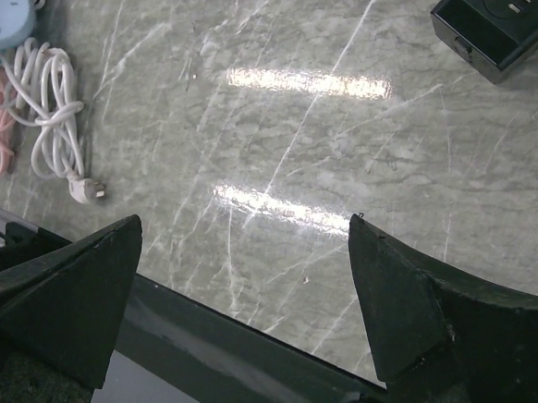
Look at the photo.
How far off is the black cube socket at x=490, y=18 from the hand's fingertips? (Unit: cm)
Around 19.5 cm.
